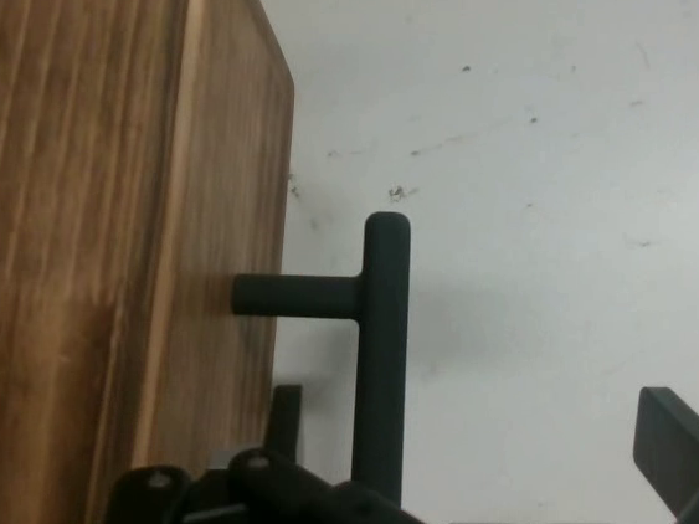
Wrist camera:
Figure out the depth difference between the spot at 616,455 and the closer spot at 93,164
In mm, please. A rough figure will do. -> 94 millimetres
Which of the spot at 673,85 or the handle at 383,345 is the shorter distance from the camera? -> the handle at 383,345
Tell me how far into the scene the spot at 617,472 sits, measured from the camera. In mm, please. A rough figure will do. -> 273 millimetres
